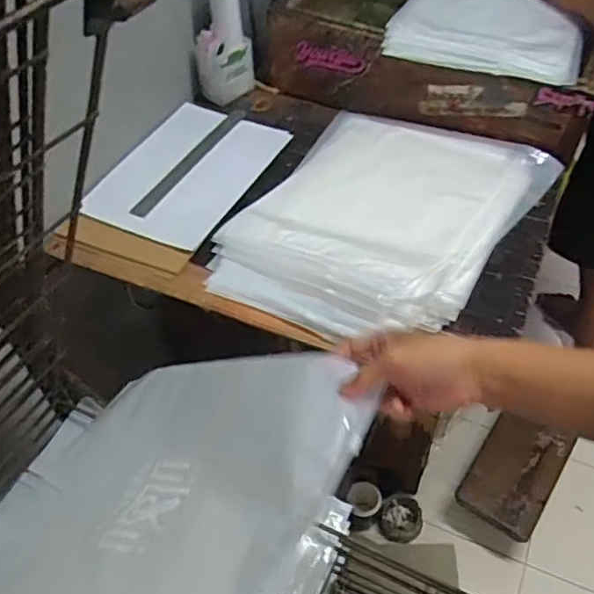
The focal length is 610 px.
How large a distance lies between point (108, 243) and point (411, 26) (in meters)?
0.59

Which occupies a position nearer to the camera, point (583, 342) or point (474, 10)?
point (474, 10)

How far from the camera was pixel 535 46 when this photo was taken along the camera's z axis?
0.98 metres

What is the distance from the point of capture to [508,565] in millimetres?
1291

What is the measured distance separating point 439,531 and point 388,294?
2.618ft

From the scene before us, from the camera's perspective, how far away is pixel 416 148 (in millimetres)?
1044

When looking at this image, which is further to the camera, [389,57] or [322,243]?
[389,57]

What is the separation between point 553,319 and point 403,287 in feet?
3.35

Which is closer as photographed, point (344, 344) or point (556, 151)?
point (344, 344)

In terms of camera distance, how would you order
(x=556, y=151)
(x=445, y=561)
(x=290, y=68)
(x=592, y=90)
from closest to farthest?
(x=592, y=90), (x=556, y=151), (x=290, y=68), (x=445, y=561)

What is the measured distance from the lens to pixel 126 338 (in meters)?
0.94

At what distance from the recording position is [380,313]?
78.0 cm

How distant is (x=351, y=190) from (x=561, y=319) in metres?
0.96

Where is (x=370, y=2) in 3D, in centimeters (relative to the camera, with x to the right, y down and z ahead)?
(14.6, -58.6, 120.1)

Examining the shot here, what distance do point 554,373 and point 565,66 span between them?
2.229 feet

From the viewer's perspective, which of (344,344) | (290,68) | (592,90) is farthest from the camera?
(290,68)

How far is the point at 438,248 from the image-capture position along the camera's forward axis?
2.933 feet

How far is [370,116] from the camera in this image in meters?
1.10

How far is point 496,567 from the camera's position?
1289 mm

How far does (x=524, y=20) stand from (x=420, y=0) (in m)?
0.18

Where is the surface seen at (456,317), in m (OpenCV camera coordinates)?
(0.212, 0.027, 0.799)

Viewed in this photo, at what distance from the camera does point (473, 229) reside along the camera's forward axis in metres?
0.93

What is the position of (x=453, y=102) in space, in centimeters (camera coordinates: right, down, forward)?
(26.6, -33.0, 101.8)
